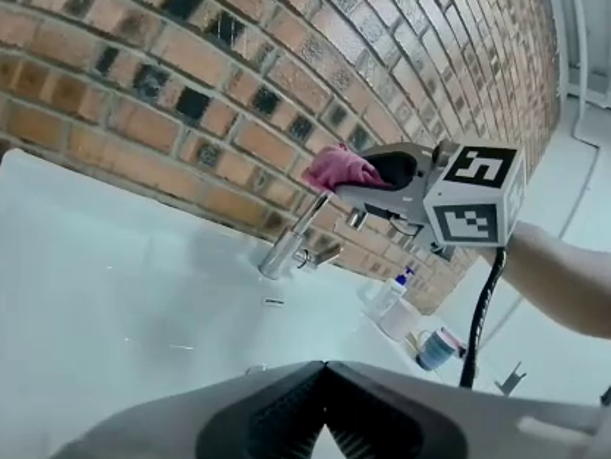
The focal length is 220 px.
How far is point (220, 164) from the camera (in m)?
0.35
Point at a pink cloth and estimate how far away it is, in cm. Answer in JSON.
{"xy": [337, 166], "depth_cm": 24.8}
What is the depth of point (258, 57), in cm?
27.7
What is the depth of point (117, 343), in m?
0.21
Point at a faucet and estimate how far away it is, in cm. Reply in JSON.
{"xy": [289, 252], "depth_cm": 42.5}
